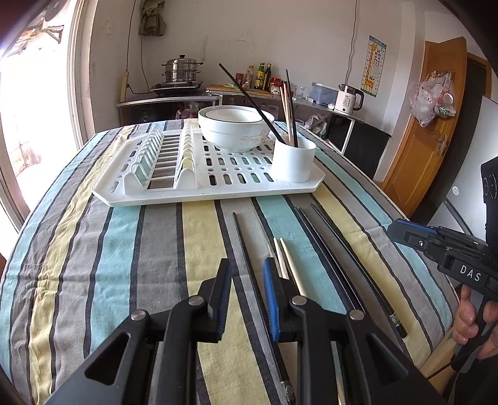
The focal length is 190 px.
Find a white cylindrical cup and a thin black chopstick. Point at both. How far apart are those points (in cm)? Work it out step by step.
White cylindrical cup: at (291, 165), depth ≈ 28.3 cm
Thin black chopstick: at (275, 132), depth ≈ 28.5 cm
Offset in the image plane ≈ 5.9 cm
Depth offset = 28.5 - 28.3 = 0.2 cm
Distance = √(offset in the image plane² + depth offset²) = √(5.9² + 0.2²) = 5.9 cm
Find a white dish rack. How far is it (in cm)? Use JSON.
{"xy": [161, 166], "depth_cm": 30.8}
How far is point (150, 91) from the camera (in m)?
1.28
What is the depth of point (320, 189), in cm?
32.2
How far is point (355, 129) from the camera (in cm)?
147.1
